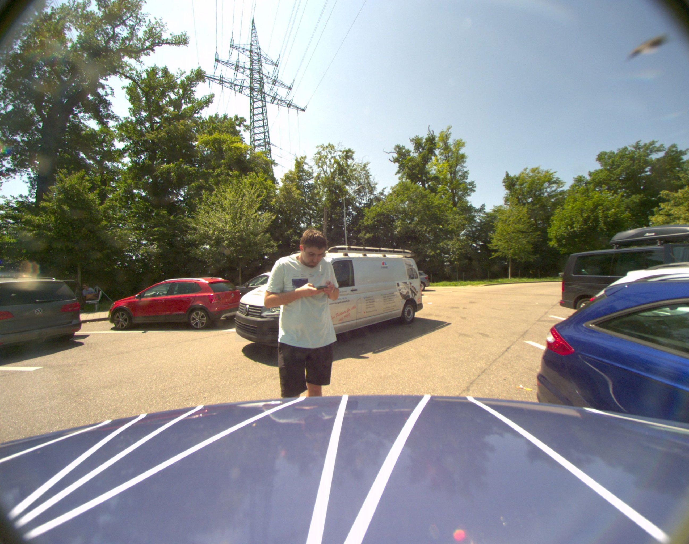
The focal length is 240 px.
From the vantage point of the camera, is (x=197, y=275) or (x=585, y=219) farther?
(x=585, y=219)

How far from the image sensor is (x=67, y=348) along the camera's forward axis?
19.3ft

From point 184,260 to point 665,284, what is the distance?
81.4ft

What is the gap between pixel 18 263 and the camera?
15902mm

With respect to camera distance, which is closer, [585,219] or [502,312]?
[502,312]

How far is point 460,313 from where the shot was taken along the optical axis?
29.3 feet

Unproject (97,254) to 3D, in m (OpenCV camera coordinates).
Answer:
(-12.62, -1.02, 12.31)

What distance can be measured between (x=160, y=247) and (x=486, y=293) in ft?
87.4

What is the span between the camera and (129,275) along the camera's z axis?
18.9m

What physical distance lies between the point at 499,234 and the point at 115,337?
32488 millimetres

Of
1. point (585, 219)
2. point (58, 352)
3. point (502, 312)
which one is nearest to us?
point (58, 352)

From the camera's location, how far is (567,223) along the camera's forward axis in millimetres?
25067

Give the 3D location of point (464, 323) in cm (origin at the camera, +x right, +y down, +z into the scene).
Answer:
(358, 148, 732)

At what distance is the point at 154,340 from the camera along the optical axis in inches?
252

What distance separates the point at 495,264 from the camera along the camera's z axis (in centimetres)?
3425

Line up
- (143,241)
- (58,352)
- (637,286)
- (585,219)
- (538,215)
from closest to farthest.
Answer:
(637,286) < (58,352) < (143,241) < (585,219) < (538,215)

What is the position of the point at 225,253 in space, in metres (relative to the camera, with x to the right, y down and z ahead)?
(-8.47, -1.48, 17.03)

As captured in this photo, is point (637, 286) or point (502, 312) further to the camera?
point (502, 312)

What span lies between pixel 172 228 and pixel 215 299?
57.8ft

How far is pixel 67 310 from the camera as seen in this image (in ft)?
18.6

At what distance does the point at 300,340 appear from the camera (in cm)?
180

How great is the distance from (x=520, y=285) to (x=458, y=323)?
721 inches

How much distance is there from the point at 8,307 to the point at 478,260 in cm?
4014
